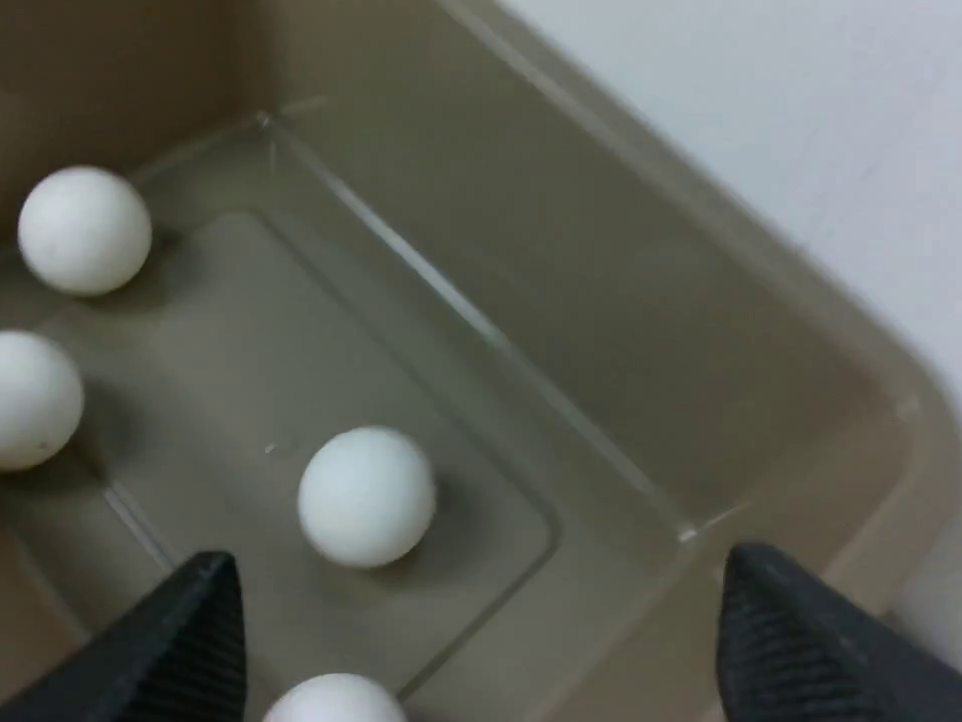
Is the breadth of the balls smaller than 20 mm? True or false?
False.
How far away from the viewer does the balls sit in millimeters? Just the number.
264
